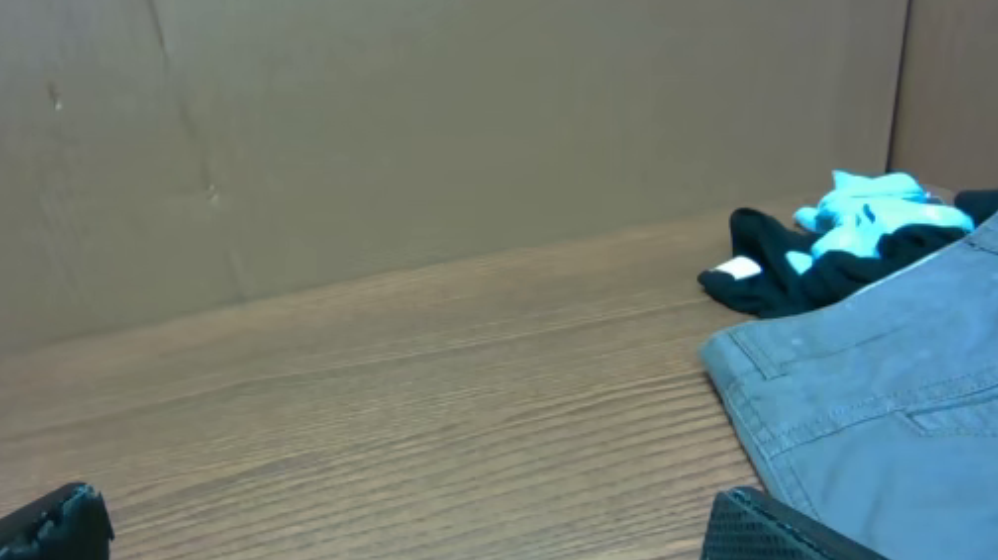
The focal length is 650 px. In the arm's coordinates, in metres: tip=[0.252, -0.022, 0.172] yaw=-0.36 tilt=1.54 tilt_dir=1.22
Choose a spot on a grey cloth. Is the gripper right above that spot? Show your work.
Grey cloth: at (880, 386)
Going straight down, the gripper lands: below the image
Error right in the image ≈ 0.216 m
Error up in the image ≈ 0.200 m
Image right, in the arm's axes = (cos(yaw), sin(yaw)) = (cos(-0.36), sin(-0.36)) = (0.936, -0.352)
Image up, in the arm's axes = (-sin(yaw), cos(yaw)) = (0.352, 0.936)
Move = error right * image right + error up * image up = 0.216 * (0.936, -0.352) + 0.200 * (0.352, 0.936) = (0.273, 0.111) m
Target = tip + move = (0.252, -0.022) + (0.273, 0.111) = (0.525, 0.089) m
Length of the move = sqrt(0.273^2 + 0.111^2) = 0.295 m
Lined up (within 0.02 m)? 0.295 >= 0.02, so no
